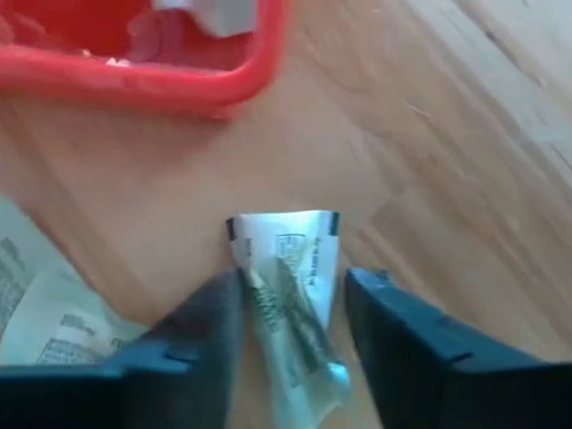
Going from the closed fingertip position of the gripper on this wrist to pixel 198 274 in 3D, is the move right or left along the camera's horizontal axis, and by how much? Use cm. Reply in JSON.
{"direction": "left", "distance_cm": 2.9}

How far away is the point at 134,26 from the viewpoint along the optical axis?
113 mm

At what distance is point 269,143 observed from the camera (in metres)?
0.113

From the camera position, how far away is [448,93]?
4.44 inches

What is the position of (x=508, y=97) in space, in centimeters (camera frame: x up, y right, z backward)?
(3.3, 6.2, -11.2)

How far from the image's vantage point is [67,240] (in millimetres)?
113

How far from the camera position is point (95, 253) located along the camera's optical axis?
0.113 meters

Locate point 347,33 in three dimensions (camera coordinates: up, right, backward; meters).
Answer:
(0.053, 0.018, -0.114)

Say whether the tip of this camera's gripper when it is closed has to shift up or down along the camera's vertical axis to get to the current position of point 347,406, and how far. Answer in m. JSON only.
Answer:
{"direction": "down", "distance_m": 0.035}

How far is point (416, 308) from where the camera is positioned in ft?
0.263

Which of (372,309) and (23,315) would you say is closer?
(372,309)

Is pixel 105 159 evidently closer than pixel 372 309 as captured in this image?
No

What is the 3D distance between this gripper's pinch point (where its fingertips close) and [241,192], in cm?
3.1

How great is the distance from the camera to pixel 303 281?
0.102 meters

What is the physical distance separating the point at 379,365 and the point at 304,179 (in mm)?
53

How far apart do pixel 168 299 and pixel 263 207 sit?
0.039m

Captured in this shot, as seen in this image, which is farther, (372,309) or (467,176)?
(467,176)

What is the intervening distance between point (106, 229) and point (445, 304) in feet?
0.329

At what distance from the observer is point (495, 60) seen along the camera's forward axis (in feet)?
0.370

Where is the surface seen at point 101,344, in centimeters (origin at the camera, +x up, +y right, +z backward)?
(-3.8, -5.4, -11.0)

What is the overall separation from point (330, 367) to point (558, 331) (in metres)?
0.063

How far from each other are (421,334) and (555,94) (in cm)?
8.6

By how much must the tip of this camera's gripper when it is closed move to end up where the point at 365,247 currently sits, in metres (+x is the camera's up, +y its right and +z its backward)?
(0.010, 0.019, -0.002)

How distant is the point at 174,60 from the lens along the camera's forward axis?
0.369ft

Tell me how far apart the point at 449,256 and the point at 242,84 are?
73 millimetres
